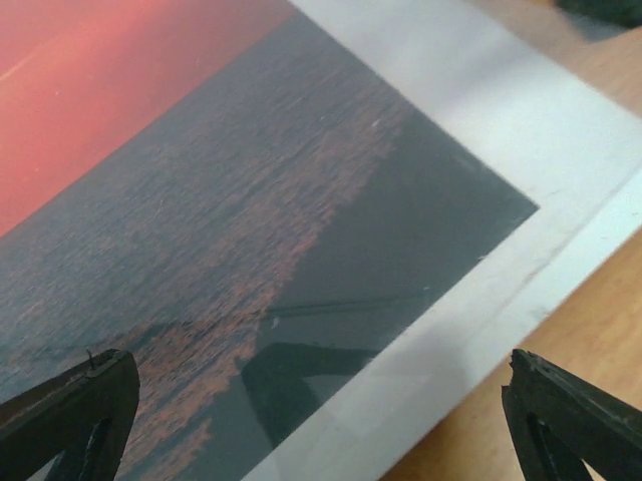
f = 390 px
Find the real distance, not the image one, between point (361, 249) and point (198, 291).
6.1 cm
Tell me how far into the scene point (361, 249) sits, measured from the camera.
14.0 cm
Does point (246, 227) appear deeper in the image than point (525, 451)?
yes
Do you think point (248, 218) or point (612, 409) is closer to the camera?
point (612, 409)
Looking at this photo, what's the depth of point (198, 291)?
14.4 cm
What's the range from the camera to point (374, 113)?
15.6 cm
